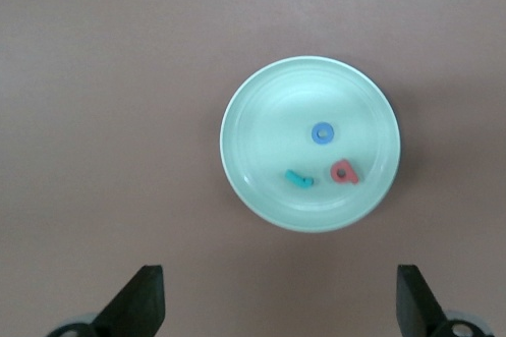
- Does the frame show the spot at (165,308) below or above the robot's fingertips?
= below
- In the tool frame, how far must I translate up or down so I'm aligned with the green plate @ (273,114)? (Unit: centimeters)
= 4.9 up
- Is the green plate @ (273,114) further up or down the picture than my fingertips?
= up
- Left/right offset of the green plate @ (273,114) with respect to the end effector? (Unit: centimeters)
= 2.8 left
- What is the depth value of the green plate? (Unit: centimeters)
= 44.5
